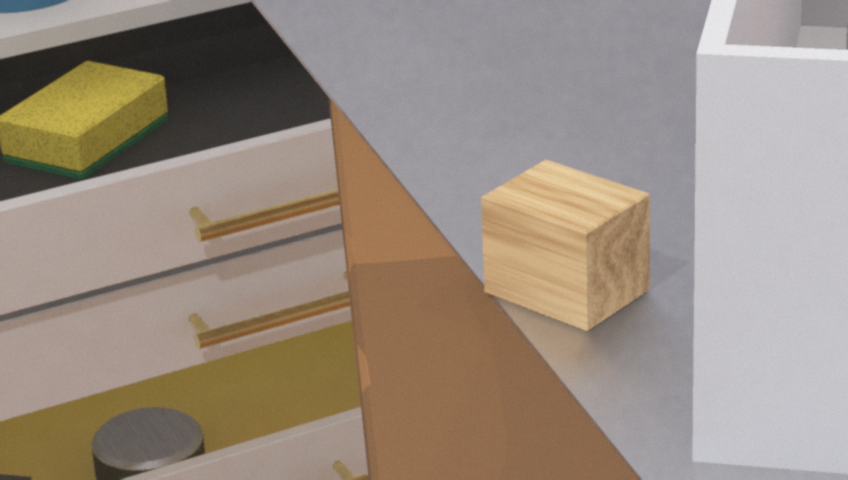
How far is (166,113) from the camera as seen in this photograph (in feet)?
5.81

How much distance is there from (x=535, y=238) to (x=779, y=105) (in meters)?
0.13

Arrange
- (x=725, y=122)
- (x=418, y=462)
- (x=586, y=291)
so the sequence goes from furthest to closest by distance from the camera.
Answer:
1. (x=586, y=291)
2. (x=418, y=462)
3. (x=725, y=122)

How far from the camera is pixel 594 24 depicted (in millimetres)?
921

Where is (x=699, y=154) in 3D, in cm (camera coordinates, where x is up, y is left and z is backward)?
(2.2, -6.9, -61.1)

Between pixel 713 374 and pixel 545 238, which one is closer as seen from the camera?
pixel 713 374

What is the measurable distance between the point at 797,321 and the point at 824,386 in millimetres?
21

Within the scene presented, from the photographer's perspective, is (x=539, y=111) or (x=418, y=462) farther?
(x=539, y=111)

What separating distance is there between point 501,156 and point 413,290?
9.3cm

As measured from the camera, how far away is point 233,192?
1574 millimetres

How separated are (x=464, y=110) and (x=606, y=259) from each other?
6.22 inches

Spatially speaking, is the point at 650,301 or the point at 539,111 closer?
the point at 650,301

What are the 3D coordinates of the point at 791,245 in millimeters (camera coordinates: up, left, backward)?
(-1, -94, -617)

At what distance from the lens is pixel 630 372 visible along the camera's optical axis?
2.284 feet

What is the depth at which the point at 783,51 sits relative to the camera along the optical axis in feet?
1.96

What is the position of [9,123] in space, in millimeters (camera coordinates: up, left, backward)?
(82, 291, -1702)

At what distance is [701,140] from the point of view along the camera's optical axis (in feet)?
2.00

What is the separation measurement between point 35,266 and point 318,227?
0.646 feet

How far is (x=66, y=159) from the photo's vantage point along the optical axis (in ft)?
5.54

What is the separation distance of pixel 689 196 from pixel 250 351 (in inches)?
49.04

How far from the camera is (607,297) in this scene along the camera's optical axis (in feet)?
2.36

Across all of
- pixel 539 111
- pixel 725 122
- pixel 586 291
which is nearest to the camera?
pixel 725 122

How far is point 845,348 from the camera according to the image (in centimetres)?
62.8
